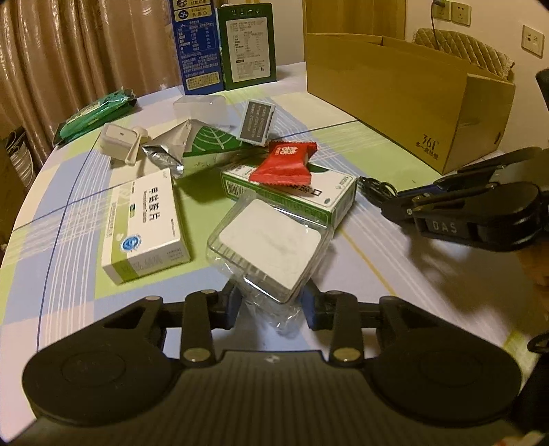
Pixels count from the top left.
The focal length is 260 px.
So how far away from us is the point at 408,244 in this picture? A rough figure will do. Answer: 8 in.
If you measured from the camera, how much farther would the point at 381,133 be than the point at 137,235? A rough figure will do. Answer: Around 6 in, I think.
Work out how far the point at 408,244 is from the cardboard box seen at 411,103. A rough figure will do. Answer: roughly 7 in
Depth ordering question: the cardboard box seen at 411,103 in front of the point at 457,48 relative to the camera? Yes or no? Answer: Yes.
